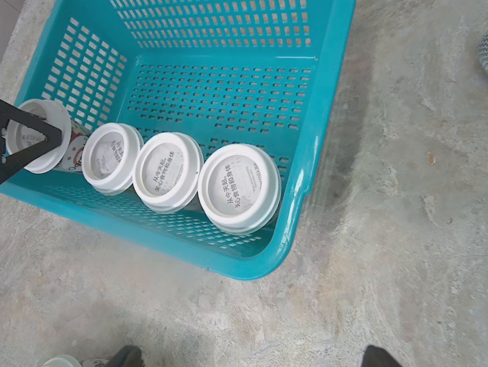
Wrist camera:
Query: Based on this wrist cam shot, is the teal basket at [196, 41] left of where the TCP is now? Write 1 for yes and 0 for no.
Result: 1
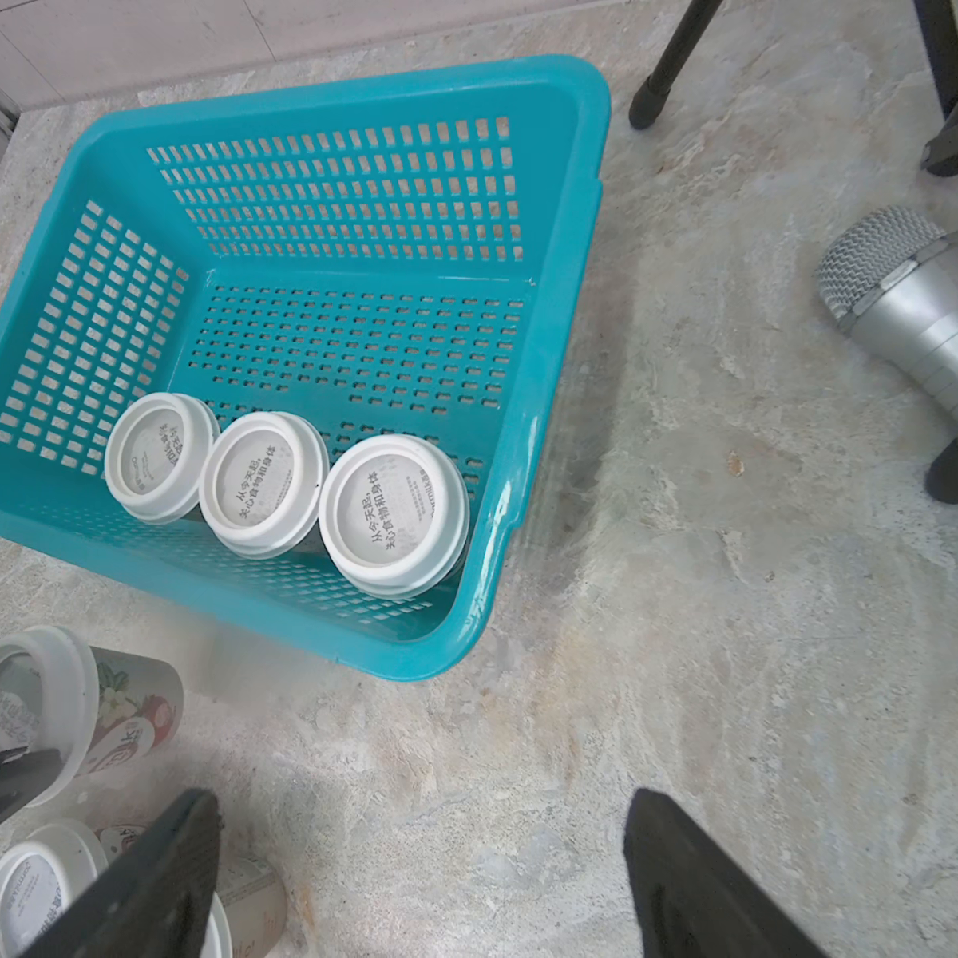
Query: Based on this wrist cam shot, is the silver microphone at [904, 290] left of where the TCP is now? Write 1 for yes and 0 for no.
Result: 0
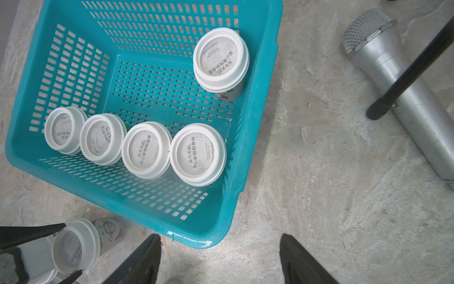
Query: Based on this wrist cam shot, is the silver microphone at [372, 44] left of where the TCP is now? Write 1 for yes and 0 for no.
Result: 0
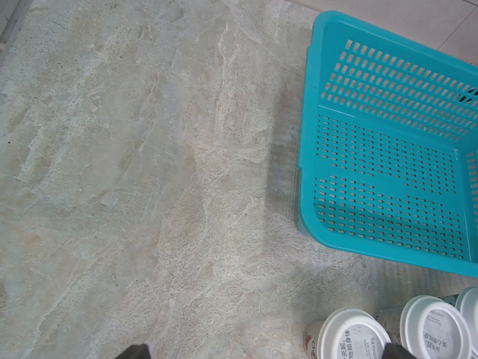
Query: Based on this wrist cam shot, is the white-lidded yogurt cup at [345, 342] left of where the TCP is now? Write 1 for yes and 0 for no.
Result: 0
